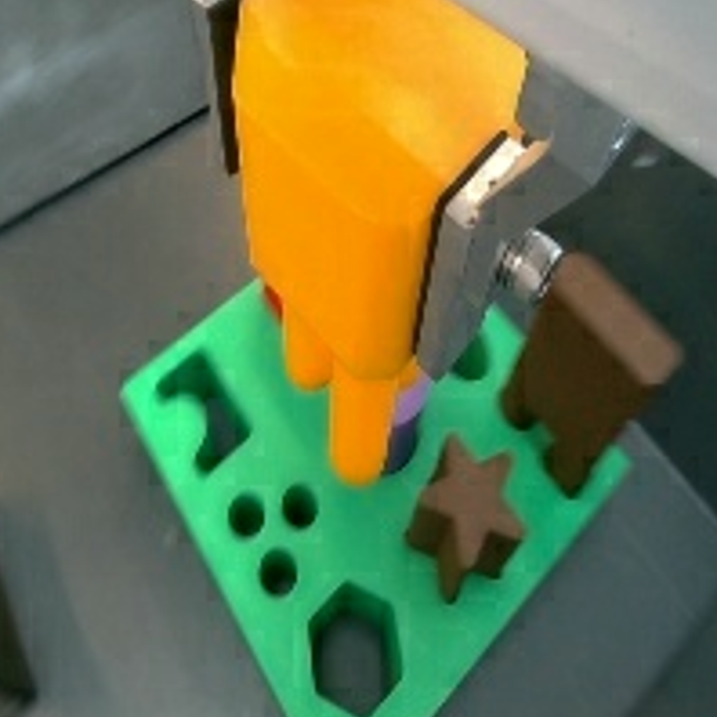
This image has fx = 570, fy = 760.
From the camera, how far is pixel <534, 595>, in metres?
about 0.375 meters
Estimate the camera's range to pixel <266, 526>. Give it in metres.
about 0.328 meters
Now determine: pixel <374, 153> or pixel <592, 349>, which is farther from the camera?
pixel <592, 349>
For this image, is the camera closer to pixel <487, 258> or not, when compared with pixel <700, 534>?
yes
